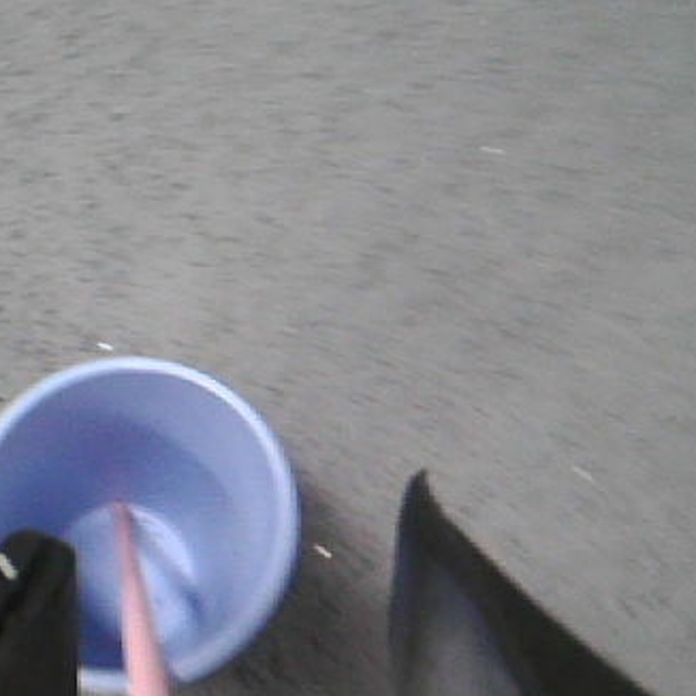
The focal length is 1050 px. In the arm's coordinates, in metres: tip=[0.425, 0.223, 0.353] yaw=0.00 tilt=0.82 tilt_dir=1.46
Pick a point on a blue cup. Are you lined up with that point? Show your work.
Blue cup: at (146, 434)
Spot straight below the gripper: (187, 686)
Offset right in the picture ~ -0.005 m
Offset up in the picture ~ 0.076 m
Picture right, in the arm's axes = (cos(yaw), sin(yaw)) = (cos(0.00), sin(0.00)) = (1.000, 0.000)
Picture up, in the arm's axes = (-sin(yaw), cos(yaw)) = (0.000, 1.000)
Move = offset right * picture right + offset up * picture up = -0.005 * (1.000, 0.000) + 0.076 * (0.000, 1.000) = (-0.005, 0.076) m
New position = tip + move = (0.425, 0.223) + (-0.005, 0.076) = (0.420, 0.299) m
Length of the move = sqrt((-0.005)**2 + 0.076**2) = 0.076 m
Lined up (within 0.02 m)? 0.076 >= 0.02, so no
